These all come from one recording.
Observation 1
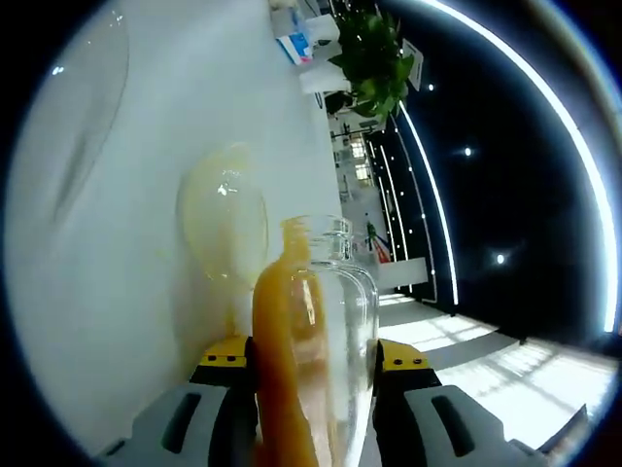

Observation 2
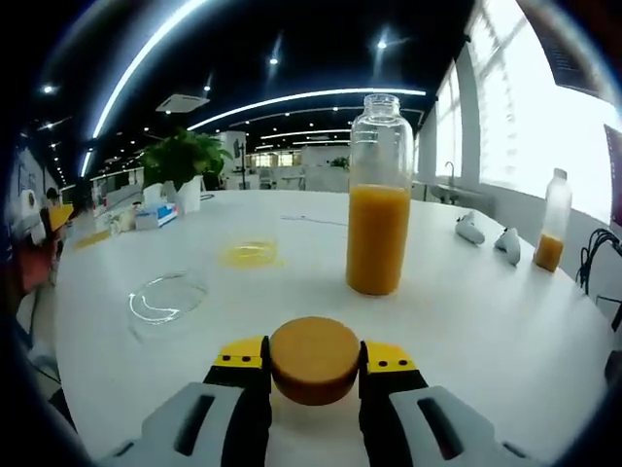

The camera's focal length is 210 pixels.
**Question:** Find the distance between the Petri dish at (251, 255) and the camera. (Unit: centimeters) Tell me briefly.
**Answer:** Depth: 31.7 centimeters.

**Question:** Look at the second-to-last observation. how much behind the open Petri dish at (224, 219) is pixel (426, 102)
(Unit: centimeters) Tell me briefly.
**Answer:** 296.4 centimeters, approximately.

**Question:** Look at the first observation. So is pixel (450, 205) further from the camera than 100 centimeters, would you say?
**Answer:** yes

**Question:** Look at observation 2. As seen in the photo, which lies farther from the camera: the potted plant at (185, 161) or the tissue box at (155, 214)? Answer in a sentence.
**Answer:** The farther one is the potted plant.

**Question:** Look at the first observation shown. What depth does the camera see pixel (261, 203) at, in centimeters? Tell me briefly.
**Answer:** Roughly 17.6 centimeters from the viewpoint.

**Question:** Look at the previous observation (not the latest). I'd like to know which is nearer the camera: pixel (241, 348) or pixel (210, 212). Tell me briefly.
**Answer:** Pixel (241, 348), it seems.

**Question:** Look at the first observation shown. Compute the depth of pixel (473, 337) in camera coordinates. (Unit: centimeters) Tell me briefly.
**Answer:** Depth: 200.2 centimeters.

